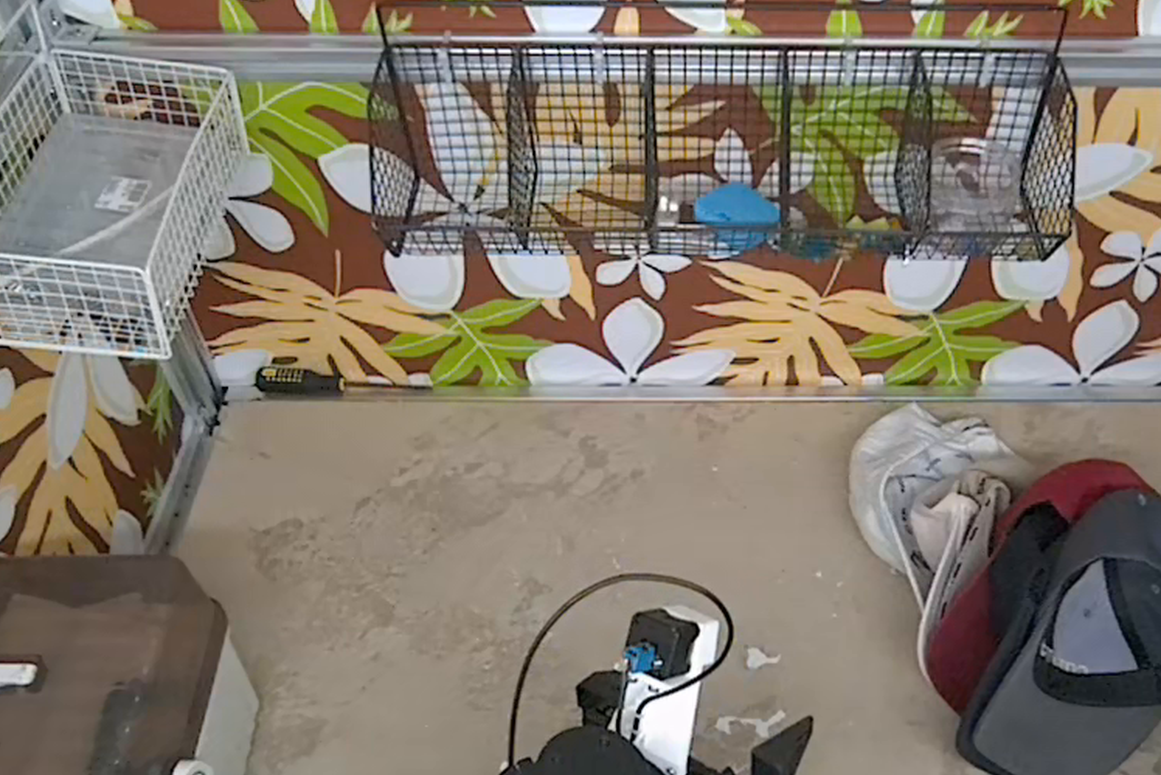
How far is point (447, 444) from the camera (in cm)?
119.6
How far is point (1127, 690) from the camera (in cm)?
95.4
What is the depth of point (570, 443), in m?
1.20
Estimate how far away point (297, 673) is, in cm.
102.0
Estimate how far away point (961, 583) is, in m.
0.95
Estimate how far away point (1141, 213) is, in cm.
109.8
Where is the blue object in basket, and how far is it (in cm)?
(734, 211), 96.7 cm
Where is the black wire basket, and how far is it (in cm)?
(592, 128), 98.9 cm
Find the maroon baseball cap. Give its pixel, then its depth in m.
(972, 615), 0.942 m
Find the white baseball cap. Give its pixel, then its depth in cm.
(922, 480), 113.7 cm
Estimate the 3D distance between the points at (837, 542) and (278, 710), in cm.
53.7
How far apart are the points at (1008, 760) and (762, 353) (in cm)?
51.9
